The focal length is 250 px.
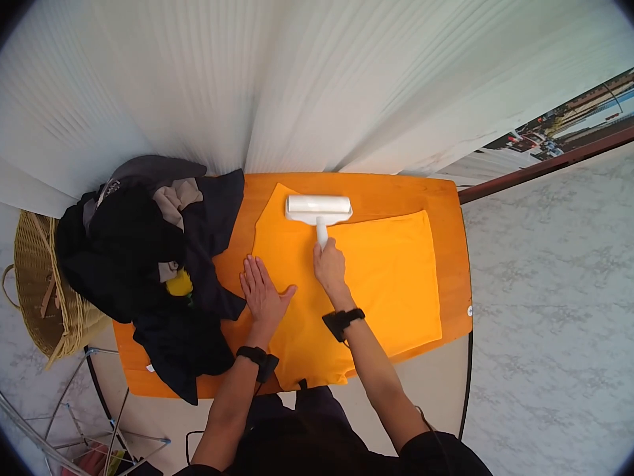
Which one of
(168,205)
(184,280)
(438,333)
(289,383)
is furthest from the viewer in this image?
(438,333)

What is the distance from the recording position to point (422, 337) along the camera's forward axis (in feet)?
2.286

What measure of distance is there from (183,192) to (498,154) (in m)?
1.265

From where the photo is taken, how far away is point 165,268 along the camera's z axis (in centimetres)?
43.0

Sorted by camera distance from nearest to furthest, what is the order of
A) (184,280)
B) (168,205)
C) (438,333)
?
(168,205) < (184,280) < (438,333)

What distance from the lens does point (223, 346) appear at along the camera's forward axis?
20.51 inches

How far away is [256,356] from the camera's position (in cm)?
43.8

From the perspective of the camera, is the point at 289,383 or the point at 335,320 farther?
the point at 289,383

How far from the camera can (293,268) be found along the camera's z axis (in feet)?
2.012

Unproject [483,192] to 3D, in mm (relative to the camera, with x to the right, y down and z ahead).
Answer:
(1074, -299, 1290)

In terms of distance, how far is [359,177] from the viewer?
0.709 meters

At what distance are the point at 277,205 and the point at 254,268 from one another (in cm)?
17.2

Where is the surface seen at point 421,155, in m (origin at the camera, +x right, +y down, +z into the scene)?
(0.302, -0.242, 0.638)

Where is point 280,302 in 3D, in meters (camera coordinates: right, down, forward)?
(-0.086, 0.152, 0.555)

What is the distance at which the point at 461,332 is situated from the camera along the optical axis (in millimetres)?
735

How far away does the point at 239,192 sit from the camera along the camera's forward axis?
0.605 meters

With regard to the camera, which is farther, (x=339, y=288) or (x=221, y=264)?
(x=221, y=264)

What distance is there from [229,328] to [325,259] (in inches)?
11.81

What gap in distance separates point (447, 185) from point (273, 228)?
0.642m

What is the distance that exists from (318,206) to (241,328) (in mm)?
367

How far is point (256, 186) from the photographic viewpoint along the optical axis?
2.029ft

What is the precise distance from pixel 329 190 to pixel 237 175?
0.256 metres

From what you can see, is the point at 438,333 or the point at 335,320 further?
the point at 438,333
